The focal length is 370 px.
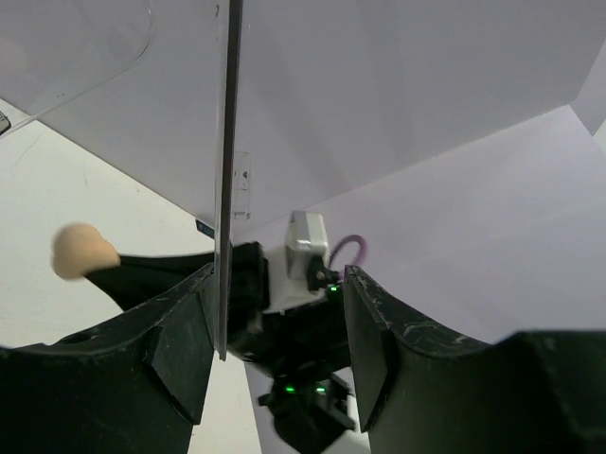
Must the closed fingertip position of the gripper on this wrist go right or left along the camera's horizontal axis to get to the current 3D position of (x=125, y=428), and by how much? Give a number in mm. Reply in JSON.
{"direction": "left", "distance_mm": 27}

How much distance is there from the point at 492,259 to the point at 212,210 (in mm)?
663

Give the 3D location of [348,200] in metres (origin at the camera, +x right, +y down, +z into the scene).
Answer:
(0.142, -0.079, 0.994)

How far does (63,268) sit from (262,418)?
76.0cm

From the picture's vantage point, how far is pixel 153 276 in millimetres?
272

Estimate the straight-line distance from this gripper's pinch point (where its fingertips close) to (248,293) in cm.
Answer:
12.1

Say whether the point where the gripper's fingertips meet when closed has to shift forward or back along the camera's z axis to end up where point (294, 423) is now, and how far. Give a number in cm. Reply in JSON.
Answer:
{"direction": "forward", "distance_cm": 19.0}

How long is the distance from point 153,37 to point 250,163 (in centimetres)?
33.8

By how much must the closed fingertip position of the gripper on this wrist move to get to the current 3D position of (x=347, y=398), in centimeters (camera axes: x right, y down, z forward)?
(5.9, 15.5, 22.9)

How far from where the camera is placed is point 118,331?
8.0cm

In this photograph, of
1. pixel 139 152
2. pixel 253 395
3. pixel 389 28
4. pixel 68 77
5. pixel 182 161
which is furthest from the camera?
pixel 253 395

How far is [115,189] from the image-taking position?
67.2 centimetres

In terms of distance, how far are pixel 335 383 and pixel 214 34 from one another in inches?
18.69

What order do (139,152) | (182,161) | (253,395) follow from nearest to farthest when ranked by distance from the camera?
(139,152) < (182,161) < (253,395)

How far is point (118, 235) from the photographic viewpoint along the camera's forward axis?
632mm

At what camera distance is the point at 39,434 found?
0.05 m

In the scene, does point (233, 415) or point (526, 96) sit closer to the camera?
point (233, 415)

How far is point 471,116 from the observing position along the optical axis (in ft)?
2.75

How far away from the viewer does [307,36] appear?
1.835ft

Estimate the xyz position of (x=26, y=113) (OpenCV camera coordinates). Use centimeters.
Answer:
(-39.8, -17.4, 54.4)

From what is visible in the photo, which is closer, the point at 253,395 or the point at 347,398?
the point at 347,398

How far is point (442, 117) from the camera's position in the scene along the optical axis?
819 mm

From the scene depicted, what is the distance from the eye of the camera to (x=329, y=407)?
34.7 centimetres

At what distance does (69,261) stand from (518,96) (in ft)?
3.00

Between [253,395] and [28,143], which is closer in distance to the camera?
[28,143]

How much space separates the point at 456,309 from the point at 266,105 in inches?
23.31

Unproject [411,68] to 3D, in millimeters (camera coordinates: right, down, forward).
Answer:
(209, -294, 669)
